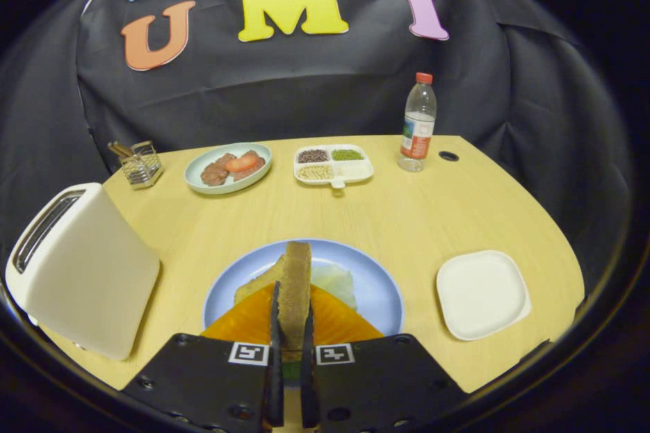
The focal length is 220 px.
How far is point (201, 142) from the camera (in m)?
0.739
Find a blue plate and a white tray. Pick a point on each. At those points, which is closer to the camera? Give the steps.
Blue plate: at (379, 298), depth ≈ 19.7 cm
White tray: at (351, 171), depth ≈ 44.2 cm
Compare the depths: 19.7 < 44.2
Closer to the camera: blue plate
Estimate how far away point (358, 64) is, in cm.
60.5
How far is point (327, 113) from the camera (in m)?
0.705
